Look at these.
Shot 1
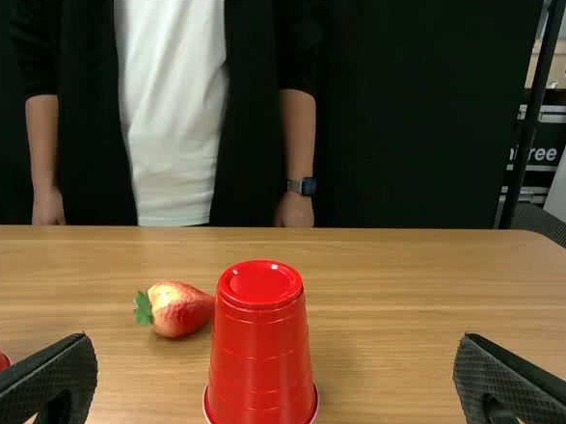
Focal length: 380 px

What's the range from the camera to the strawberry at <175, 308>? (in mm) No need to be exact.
359
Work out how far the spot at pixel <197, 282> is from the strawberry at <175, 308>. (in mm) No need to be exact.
119
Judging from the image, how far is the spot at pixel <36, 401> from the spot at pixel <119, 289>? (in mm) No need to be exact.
422
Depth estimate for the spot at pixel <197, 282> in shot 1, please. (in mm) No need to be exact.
477
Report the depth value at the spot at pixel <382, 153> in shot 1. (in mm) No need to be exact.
842
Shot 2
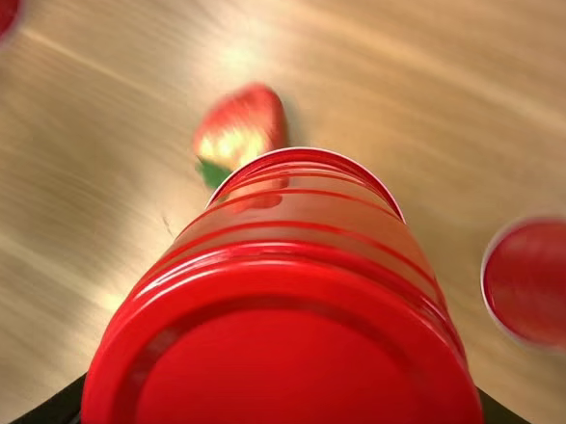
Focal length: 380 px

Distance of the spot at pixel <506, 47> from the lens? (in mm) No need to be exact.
287
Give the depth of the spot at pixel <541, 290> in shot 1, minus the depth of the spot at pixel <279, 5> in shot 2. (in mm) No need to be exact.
177
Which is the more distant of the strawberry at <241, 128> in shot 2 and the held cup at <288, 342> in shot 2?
strawberry
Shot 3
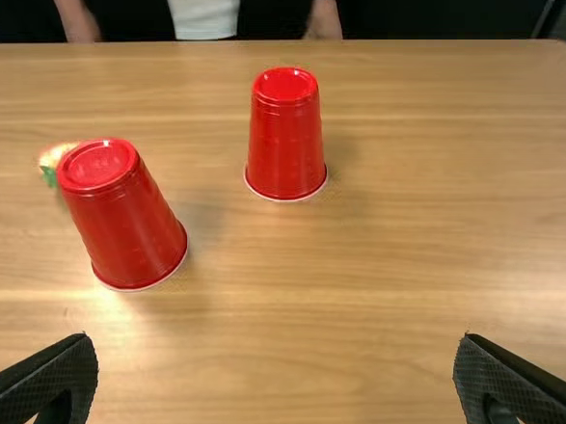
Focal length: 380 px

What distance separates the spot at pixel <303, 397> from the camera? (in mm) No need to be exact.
281
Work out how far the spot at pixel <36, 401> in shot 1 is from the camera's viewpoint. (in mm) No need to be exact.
71
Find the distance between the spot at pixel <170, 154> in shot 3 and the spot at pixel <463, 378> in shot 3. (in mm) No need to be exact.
434
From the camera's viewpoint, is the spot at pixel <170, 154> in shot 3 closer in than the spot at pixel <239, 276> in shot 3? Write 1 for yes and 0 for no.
0
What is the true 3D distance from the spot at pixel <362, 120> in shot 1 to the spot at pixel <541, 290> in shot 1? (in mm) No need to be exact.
476
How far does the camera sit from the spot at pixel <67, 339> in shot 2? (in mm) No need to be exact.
288
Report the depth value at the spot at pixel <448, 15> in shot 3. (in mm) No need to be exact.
914
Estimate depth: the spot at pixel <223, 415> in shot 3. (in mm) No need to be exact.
273
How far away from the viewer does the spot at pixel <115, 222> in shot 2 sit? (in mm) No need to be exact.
293
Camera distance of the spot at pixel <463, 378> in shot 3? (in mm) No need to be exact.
91
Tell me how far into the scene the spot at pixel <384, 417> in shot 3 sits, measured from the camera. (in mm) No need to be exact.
272
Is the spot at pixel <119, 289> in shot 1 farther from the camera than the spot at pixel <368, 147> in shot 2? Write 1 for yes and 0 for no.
1
